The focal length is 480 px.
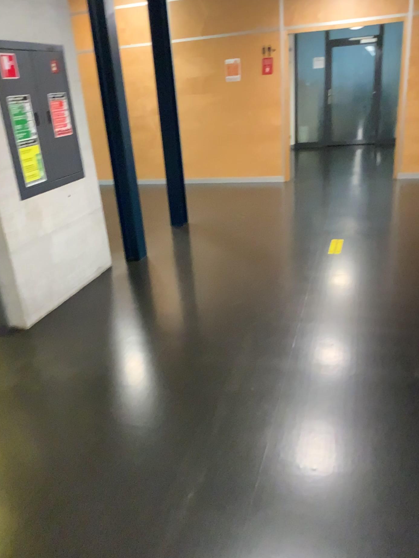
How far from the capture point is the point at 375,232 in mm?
4573

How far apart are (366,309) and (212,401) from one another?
1.34 m

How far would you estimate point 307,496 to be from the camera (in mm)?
1783

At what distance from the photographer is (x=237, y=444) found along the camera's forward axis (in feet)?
6.77

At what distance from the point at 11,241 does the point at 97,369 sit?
1040mm

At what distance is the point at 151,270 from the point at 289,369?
187 cm

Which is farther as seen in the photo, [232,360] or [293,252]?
[293,252]

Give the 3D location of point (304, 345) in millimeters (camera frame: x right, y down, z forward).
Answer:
(559, 387, 2797)

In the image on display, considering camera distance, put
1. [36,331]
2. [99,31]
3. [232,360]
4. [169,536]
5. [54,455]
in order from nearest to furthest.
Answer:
[169,536]
[54,455]
[232,360]
[36,331]
[99,31]

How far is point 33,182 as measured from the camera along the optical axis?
128 inches

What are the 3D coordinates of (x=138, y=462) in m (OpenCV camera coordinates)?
(-0.30, 0.77, 2.01)

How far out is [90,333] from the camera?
3.14m

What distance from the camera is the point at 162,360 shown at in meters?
2.75

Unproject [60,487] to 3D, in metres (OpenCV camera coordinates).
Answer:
(-0.59, 0.83, 1.91)

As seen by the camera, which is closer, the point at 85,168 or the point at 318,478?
the point at 318,478

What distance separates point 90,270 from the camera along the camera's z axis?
4.03 meters

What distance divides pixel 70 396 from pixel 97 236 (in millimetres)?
1895

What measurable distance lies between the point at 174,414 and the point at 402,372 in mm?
1191

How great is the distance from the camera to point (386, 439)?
6.63 ft

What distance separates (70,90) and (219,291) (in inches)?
75.1

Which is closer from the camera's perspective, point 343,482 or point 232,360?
point 343,482

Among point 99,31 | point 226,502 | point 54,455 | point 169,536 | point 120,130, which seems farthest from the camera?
point 120,130

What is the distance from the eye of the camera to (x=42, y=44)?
3274 millimetres
